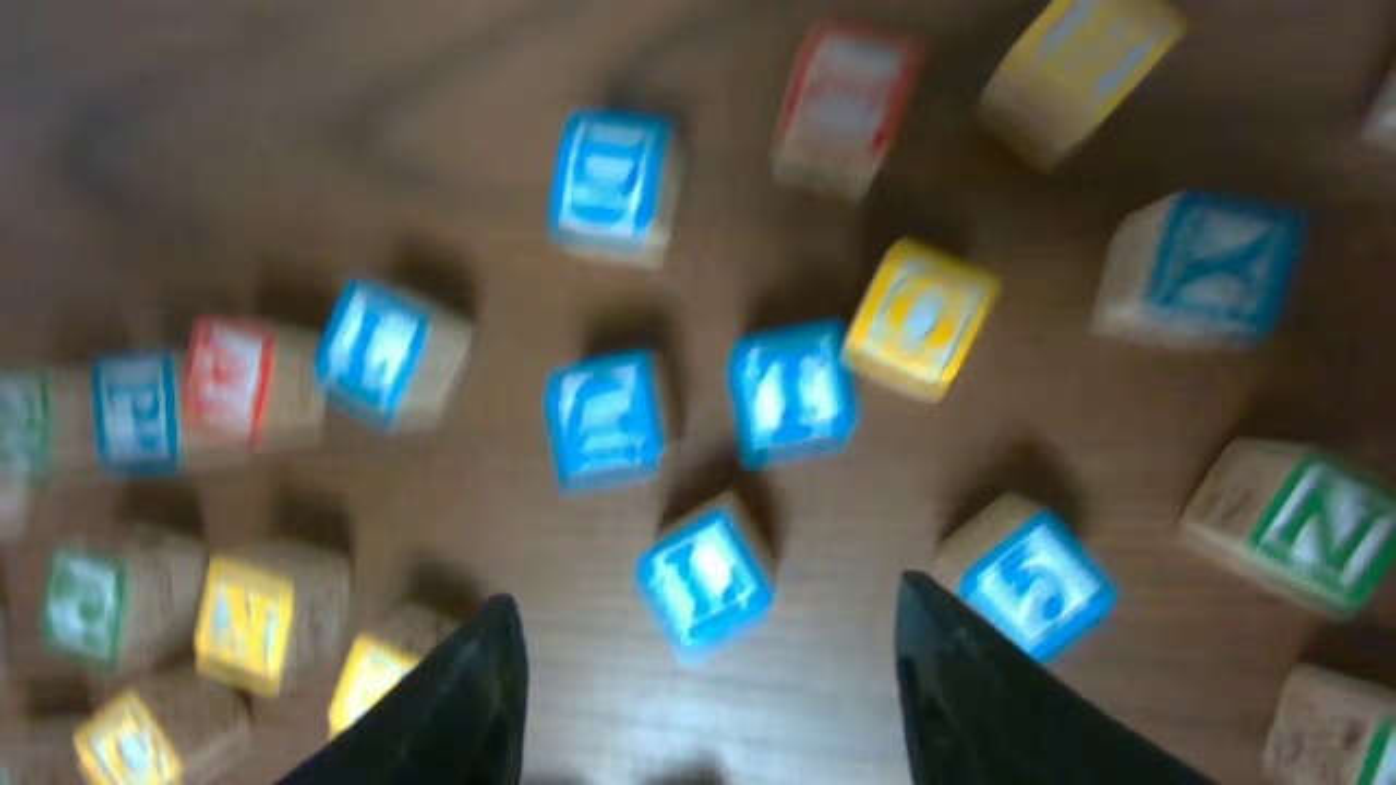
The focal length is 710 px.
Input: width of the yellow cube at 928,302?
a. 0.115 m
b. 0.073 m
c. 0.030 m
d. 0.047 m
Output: c
